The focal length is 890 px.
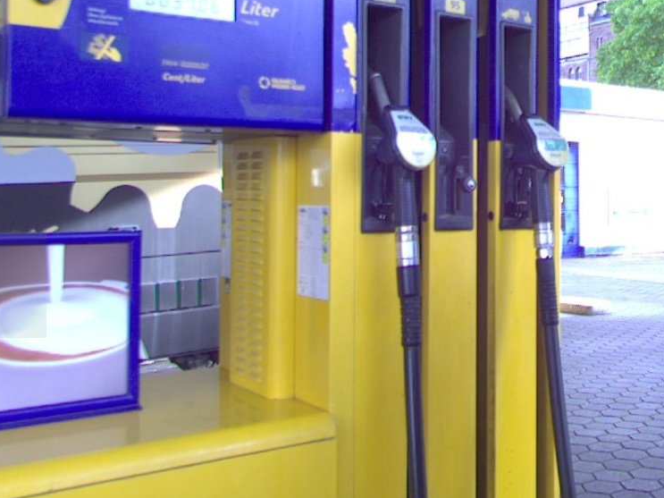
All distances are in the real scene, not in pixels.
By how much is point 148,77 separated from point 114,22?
0.84 feet

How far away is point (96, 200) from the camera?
516 centimetres

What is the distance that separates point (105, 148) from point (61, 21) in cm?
407

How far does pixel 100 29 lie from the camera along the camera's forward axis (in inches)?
49.1

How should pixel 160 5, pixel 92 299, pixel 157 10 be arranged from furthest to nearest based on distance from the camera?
1. pixel 92 299
2. pixel 160 5
3. pixel 157 10

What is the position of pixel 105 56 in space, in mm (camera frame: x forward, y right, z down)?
(1244, -295, -250)

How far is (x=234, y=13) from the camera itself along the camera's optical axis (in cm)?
158

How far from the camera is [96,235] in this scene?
5.34 meters

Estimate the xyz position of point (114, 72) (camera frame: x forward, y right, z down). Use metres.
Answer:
(1.26, -0.29, -0.23)

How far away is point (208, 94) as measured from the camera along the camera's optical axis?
5.05 ft

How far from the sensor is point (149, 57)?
5.03 feet

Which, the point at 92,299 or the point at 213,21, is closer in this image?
the point at 213,21

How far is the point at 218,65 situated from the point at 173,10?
0.10 meters

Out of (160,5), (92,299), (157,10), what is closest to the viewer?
(157,10)

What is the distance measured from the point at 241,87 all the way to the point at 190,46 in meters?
0.09

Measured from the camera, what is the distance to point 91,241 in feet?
17.4

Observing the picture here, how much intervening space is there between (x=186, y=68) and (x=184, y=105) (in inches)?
2.4

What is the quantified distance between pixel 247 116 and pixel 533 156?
1.78ft

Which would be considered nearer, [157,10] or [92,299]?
[157,10]

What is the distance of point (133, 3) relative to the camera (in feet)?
4.18

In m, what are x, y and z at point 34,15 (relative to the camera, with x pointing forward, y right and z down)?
(1.40, -0.43, -0.34)

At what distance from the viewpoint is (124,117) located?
1423mm
